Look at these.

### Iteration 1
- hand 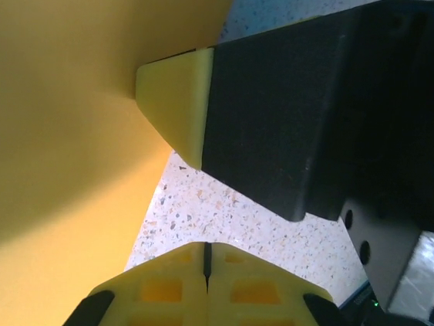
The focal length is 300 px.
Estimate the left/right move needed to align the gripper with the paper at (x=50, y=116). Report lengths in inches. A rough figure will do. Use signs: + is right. -2

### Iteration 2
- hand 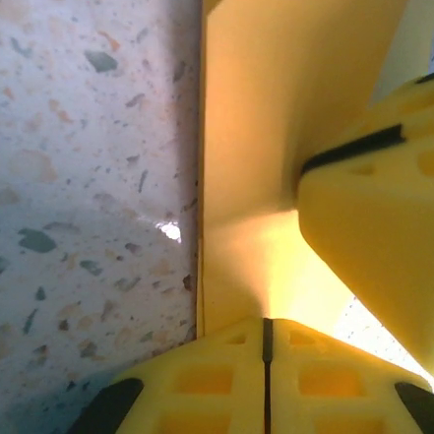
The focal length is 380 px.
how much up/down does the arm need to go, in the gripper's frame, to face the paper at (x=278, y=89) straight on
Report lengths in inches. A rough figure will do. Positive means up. +2
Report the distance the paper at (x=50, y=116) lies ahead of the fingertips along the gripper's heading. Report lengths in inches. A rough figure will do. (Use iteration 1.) 1
